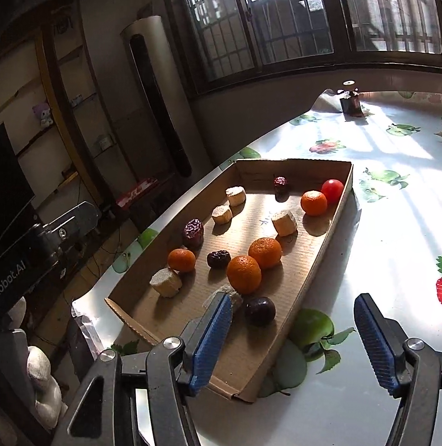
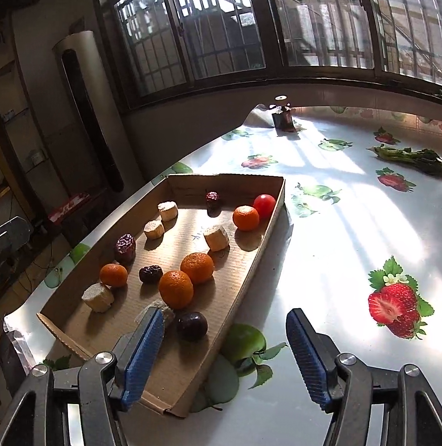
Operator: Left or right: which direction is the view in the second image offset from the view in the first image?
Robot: right
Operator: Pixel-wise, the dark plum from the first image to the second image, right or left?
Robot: left
